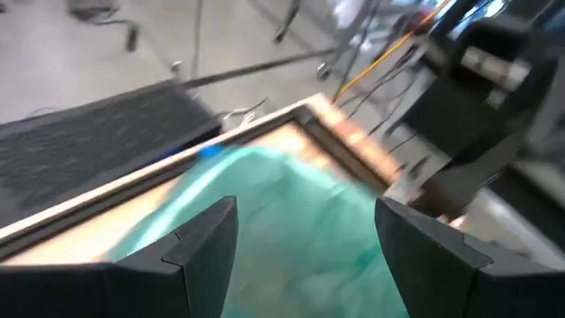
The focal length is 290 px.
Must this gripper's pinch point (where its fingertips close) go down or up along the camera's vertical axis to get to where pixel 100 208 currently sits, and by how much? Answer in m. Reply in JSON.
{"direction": "down", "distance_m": 0.047}

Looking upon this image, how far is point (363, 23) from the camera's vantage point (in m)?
2.246

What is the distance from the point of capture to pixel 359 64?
2.451 m

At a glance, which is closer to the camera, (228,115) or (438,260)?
(438,260)

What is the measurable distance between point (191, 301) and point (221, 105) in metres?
1.813

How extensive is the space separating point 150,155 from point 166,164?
27.5 cm

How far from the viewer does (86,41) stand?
5.668ft

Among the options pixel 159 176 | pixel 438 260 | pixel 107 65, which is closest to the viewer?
pixel 438 260

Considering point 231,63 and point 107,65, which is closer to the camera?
point 107,65

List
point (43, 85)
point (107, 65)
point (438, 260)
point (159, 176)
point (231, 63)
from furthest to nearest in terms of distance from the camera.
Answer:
point (231, 63) > point (107, 65) > point (43, 85) > point (159, 176) > point (438, 260)

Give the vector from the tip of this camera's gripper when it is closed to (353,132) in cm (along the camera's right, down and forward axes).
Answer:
(18.0, -9.9, 68.1)

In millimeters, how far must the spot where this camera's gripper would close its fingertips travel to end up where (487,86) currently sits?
216

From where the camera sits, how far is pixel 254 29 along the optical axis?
263.4 cm

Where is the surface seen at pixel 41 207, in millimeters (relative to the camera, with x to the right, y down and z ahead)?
(-480, 89, 559)

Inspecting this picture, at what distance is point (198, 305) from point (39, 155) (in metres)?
0.759

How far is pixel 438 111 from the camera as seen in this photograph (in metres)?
2.111

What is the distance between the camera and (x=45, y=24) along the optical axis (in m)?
1.690

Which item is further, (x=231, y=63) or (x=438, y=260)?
(x=231, y=63)

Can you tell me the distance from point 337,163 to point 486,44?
0.469 m

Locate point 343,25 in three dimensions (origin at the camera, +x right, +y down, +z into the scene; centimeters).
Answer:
(48.6, -112.3, 233.8)

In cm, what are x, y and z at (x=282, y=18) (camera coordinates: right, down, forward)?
(-2.7, -148.8, 296.8)

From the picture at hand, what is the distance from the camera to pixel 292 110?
713 millimetres

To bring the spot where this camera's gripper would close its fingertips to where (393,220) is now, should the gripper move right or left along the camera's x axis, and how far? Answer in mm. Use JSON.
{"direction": "right", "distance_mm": 25}

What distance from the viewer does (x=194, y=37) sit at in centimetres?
218.7

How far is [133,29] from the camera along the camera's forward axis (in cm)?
194.0

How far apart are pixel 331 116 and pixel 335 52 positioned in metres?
1.887

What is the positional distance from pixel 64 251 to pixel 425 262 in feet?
1.445
